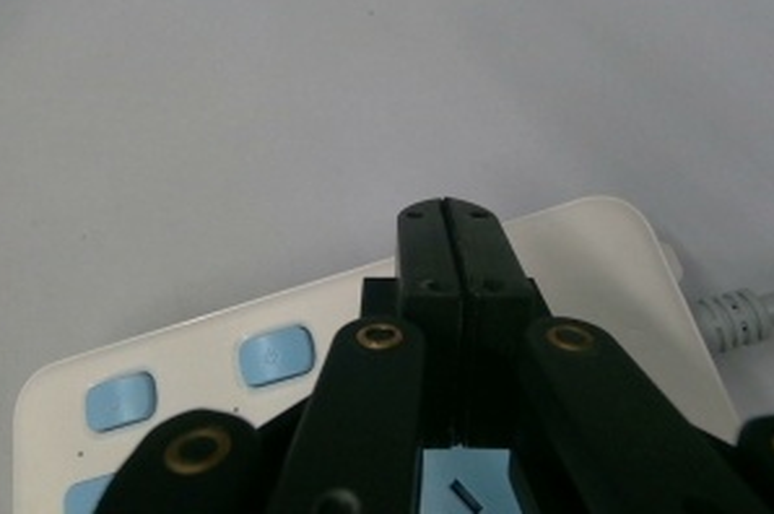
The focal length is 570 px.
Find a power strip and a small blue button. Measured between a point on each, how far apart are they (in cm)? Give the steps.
Power strip: pixel (232, 362), depth ≈ 13.7 cm
Small blue button: pixel (276, 351), depth ≈ 13.6 cm
Difference across the image ≈ 1.2 cm
Depth difference = 13.7 - 13.6 = 0.1 cm
Straight-line distance = √(difference across the image² + depth difference²) = √(1.2² + 0.1²) = 1.2 cm
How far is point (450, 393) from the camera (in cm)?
7.6
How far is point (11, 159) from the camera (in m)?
0.214
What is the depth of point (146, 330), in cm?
17.7
